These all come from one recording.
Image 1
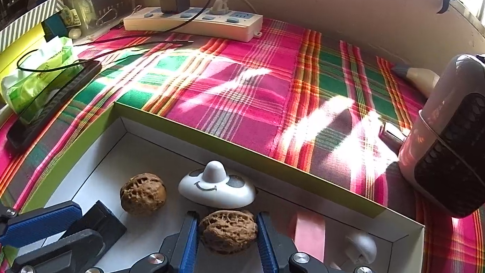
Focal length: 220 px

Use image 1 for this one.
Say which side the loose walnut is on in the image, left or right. left
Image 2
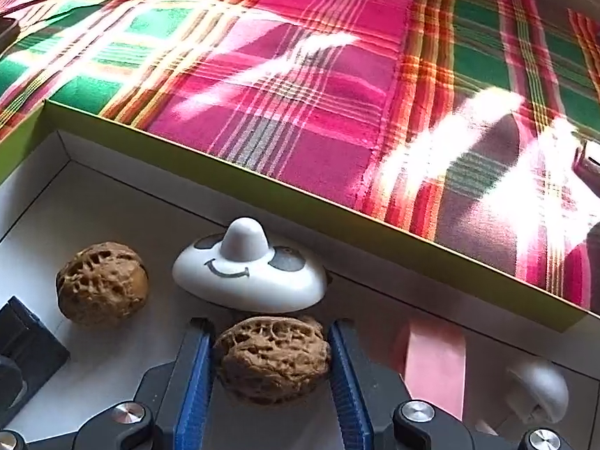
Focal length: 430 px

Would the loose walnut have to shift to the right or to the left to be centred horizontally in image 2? right
